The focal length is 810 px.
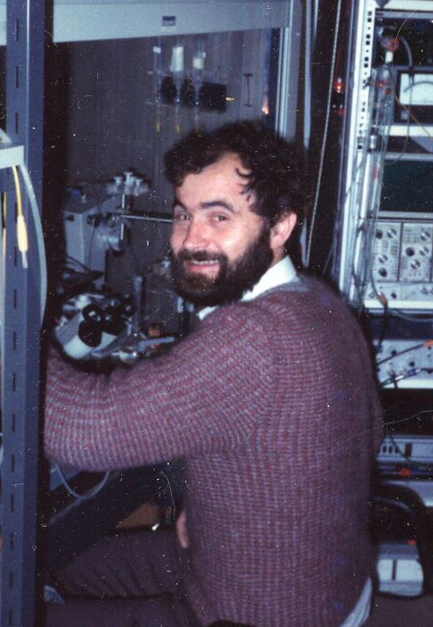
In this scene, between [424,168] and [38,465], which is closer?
[38,465]

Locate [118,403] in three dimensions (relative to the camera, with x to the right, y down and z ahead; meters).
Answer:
(-0.16, 0.14, 1.32)

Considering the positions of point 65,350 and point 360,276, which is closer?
point 65,350

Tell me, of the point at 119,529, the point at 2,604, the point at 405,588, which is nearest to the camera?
the point at 2,604

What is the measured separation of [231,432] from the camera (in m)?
1.42

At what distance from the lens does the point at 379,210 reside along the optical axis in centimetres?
228

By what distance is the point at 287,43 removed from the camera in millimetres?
2146

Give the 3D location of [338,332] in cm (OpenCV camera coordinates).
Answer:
(24, 4, 160)

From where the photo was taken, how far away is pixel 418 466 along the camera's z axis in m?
2.48

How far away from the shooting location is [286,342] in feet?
4.68

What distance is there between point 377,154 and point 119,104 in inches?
29.5

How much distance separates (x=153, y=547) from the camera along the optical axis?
6.19 feet

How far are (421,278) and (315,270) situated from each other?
12.7 inches

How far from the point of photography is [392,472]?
245 cm

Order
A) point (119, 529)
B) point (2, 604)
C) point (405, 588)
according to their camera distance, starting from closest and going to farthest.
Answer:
1. point (2, 604)
2. point (119, 529)
3. point (405, 588)

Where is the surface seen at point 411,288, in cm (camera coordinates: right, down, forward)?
(56, -7, 233)

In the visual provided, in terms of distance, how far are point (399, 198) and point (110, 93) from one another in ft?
2.89

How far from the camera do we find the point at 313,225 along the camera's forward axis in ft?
7.84

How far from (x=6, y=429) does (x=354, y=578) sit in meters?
0.87

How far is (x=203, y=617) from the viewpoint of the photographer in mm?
1590

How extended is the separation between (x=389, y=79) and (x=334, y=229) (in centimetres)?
44

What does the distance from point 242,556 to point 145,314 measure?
853 mm

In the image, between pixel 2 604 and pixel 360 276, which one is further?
pixel 360 276
